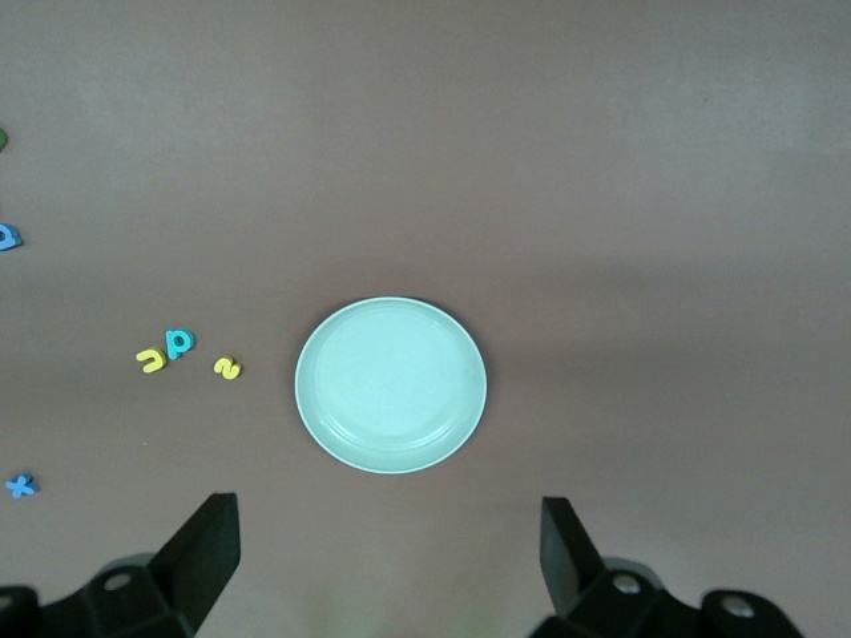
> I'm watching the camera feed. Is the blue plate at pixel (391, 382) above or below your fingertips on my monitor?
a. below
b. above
b
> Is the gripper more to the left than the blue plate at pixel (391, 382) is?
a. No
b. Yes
a
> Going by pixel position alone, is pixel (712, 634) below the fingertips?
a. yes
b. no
a
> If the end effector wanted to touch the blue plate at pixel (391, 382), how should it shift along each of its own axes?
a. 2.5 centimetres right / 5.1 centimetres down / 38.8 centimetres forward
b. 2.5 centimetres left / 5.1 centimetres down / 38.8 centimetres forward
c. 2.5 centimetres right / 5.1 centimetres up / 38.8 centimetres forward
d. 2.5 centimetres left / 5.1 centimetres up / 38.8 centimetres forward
b
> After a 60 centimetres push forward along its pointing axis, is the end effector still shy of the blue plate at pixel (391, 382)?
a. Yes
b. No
b
